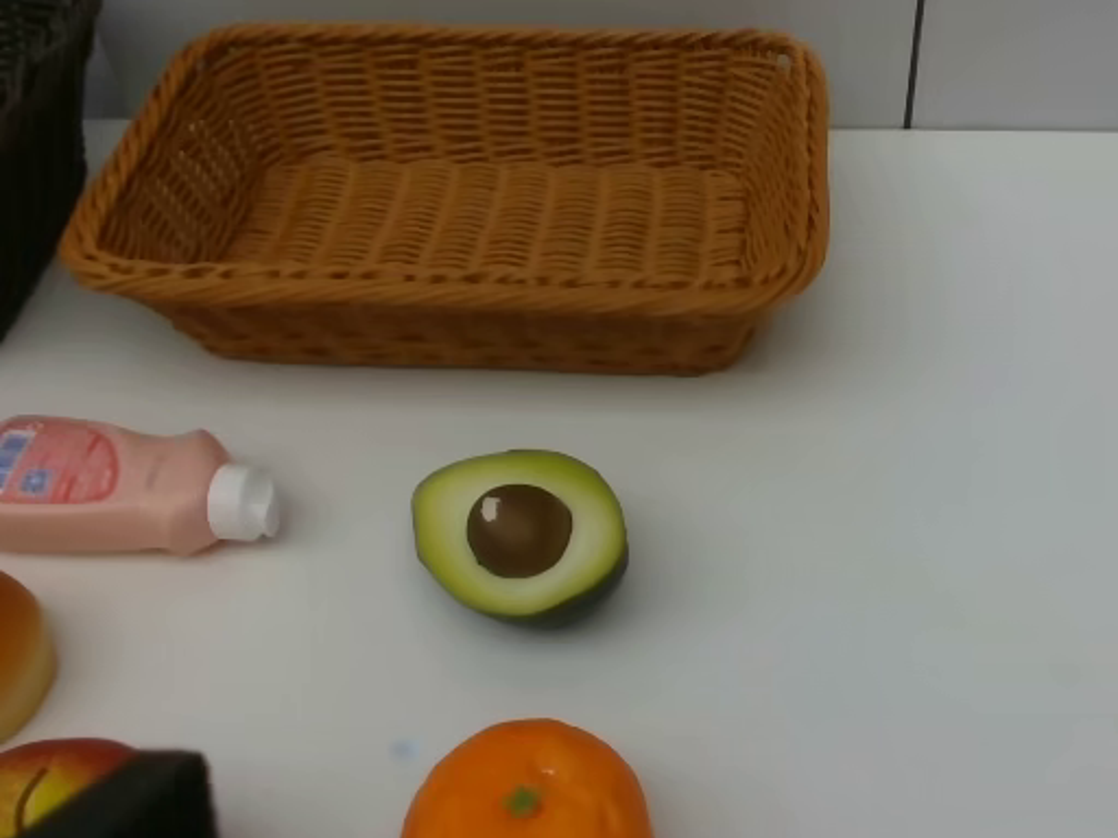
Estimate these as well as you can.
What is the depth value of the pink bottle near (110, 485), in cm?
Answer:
48 cm
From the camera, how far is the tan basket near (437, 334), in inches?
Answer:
20 in
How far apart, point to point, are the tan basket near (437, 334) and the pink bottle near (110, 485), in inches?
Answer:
5 in
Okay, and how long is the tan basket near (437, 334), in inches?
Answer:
12 in
